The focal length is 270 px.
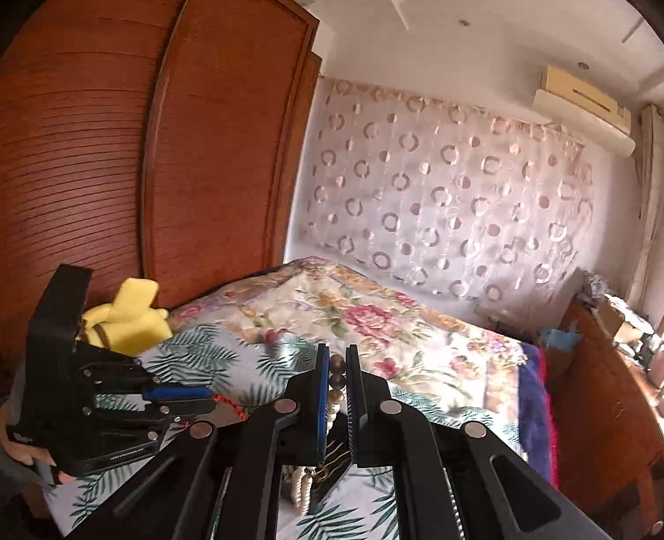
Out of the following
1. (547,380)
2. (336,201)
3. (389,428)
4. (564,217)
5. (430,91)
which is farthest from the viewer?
(336,201)

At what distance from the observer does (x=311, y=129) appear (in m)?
2.148

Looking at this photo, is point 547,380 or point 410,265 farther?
point 410,265

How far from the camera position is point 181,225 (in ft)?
2.993

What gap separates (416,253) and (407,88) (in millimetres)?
1328

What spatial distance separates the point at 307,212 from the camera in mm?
2366

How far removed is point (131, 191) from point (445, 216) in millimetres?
1898

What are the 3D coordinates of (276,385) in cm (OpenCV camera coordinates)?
(-9.1, 18.6, 40.6)

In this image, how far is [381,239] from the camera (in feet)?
6.977

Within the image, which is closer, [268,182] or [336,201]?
[268,182]

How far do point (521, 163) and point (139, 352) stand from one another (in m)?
2.276

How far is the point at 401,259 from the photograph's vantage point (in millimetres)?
2091

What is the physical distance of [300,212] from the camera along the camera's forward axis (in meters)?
2.396

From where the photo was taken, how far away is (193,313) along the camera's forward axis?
87.8cm

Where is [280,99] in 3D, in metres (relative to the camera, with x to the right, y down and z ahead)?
(-0.248, -0.813, 1.096)

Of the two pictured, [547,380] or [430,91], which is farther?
[430,91]

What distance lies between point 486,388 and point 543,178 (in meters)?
1.544

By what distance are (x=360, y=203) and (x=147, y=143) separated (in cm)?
169.9

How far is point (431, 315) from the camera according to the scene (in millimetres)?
1322

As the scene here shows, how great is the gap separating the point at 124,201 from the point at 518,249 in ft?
7.341

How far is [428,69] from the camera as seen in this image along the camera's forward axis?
159.2 cm

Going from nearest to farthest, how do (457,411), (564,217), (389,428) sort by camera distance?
(389,428)
(457,411)
(564,217)

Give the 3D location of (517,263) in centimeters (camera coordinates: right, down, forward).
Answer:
(135.6, -7.0, 165.2)
